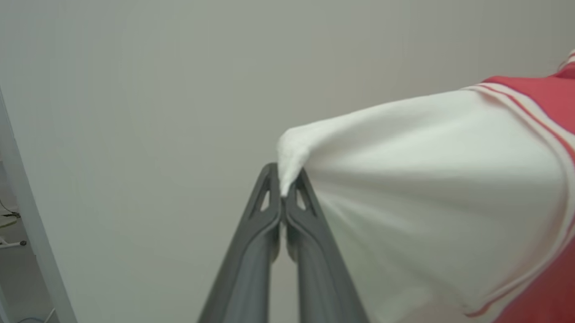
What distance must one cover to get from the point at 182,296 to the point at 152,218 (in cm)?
12.3

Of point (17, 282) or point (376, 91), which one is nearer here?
point (376, 91)

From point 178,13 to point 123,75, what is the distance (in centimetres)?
9.2

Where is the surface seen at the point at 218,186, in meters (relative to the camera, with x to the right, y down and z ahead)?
(-0.087, 0.031, 0.373)

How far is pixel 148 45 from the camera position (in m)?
0.311

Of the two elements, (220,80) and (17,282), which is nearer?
(220,80)

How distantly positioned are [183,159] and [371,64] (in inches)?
9.91

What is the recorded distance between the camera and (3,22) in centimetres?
27.1

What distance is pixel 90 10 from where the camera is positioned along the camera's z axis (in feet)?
0.949

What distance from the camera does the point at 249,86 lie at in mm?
336

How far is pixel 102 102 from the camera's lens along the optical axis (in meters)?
0.335

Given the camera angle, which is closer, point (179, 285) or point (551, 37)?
point (551, 37)

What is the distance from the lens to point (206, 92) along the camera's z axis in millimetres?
336

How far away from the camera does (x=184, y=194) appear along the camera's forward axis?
388mm

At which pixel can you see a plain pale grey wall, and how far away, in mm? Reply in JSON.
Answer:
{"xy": [156, 62], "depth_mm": 319}

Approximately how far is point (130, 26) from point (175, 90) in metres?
0.079

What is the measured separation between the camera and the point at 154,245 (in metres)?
0.420

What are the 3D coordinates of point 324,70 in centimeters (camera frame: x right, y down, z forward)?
(4.1, -10.2, 33.7)
